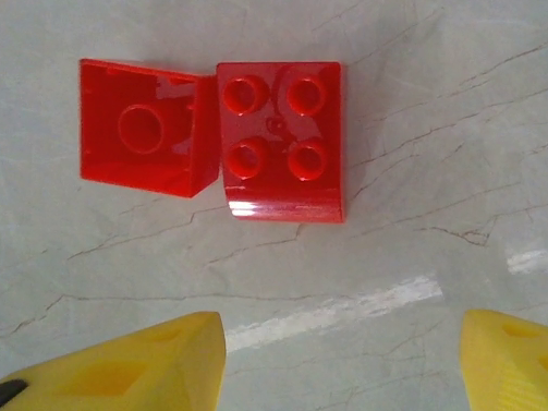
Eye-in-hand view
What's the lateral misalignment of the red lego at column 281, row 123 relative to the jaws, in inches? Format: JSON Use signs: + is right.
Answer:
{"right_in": -0.6}
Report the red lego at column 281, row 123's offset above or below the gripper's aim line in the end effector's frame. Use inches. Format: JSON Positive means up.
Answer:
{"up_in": 1.4}
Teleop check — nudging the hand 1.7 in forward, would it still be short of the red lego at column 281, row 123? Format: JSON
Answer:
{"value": false}
